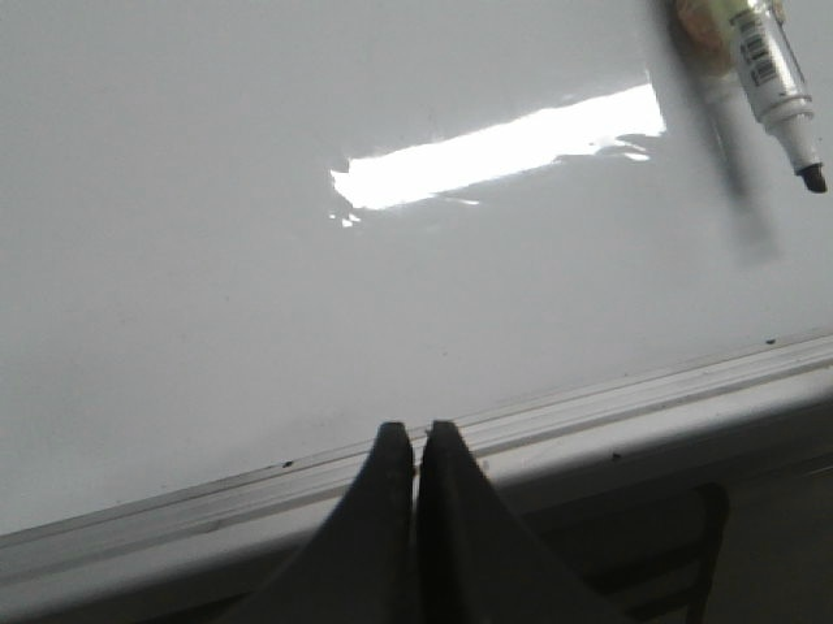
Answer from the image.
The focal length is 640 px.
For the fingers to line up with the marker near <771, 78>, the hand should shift 4.0 in right.
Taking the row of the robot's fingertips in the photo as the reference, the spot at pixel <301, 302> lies above it.
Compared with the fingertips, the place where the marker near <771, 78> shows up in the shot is higher.
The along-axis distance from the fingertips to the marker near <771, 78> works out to 3.7 in.
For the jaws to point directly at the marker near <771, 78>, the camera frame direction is up.
